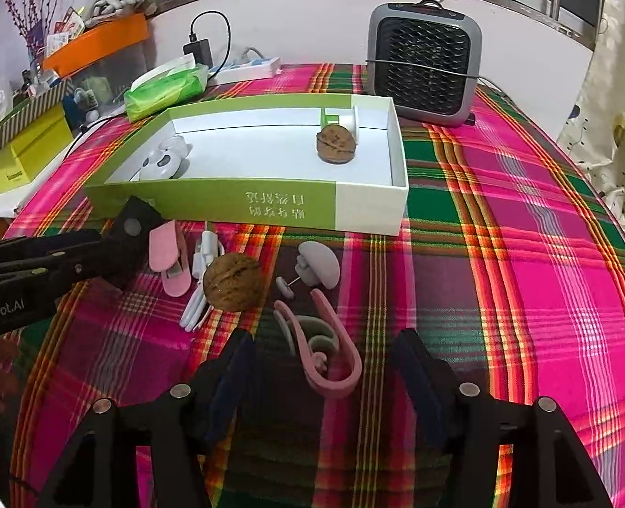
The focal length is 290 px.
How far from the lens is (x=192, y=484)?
0.041 meters

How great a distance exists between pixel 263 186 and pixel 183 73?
373mm

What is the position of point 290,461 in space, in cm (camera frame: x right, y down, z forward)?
(-0.9, 8.1, 9.1)

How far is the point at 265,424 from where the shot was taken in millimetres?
101

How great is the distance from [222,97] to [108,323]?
346mm

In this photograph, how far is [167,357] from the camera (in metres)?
0.122

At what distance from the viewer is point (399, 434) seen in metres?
0.095

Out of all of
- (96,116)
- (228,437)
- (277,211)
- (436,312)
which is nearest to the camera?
(228,437)

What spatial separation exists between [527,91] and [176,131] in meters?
0.678

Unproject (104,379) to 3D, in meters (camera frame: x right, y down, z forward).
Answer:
(-0.112, 0.066, 0.111)

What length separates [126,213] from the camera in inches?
6.22

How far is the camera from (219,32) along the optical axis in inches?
18.55

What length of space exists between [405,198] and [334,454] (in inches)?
4.91

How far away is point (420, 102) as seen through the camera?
0.248 meters

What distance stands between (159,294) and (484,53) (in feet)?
2.171

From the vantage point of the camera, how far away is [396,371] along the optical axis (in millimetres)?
113

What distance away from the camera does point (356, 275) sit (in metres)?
0.148

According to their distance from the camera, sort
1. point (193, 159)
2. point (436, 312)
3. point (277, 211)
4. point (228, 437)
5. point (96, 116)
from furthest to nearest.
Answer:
point (96, 116) → point (193, 159) → point (277, 211) → point (436, 312) → point (228, 437)

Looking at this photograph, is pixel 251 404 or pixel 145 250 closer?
pixel 251 404

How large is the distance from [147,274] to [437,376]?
0.164 m

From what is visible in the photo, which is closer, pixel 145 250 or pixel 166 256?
pixel 166 256

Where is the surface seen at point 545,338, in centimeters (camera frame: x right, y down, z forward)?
(12.6, 4.5, 11.1)

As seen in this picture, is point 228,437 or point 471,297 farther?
point 471,297
